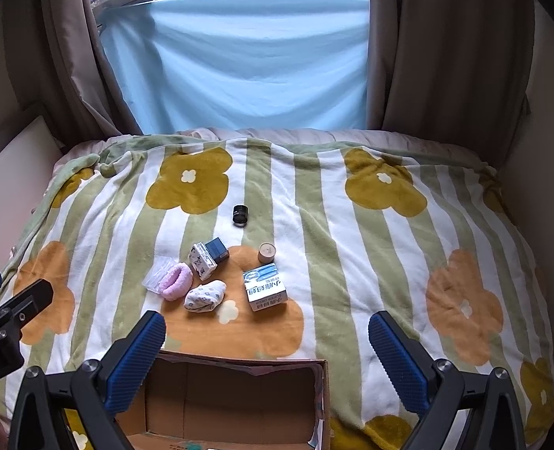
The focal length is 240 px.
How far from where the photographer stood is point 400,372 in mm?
73

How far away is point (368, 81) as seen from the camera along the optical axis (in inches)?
27.43

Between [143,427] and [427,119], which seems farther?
[427,119]

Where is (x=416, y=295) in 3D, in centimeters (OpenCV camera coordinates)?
(26.5, 12.7, 38.7)

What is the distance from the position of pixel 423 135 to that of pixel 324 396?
91.0cm

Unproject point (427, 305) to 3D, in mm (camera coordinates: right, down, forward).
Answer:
(287, 147, 375)

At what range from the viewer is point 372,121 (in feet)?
2.585

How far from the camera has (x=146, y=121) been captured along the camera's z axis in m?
0.814

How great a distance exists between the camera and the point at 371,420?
0.860 ft

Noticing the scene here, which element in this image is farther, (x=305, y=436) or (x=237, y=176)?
(x=237, y=176)

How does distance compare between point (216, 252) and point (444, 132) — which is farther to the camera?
point (444, 132)

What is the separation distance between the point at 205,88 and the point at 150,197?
1.583 ft

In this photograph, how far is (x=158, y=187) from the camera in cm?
58.1

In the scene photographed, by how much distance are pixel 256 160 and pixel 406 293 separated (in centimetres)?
47.5

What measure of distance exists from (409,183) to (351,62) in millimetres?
487

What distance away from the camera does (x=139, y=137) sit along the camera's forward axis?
2.277ft

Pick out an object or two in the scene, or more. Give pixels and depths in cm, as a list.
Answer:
- patterned small box (203, 261): 42.6 cm
- blanket (345, 252): 46.0 cm
- white-and-blue carton (265, 287): 38.7 cm
- pink fuzzy sock (175, 280): 41.2 cm
- patterned white sock (204, 295): 37.8 cm
- tan cylinder (266, 252): 45.5 cm

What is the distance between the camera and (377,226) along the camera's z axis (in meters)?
0.489
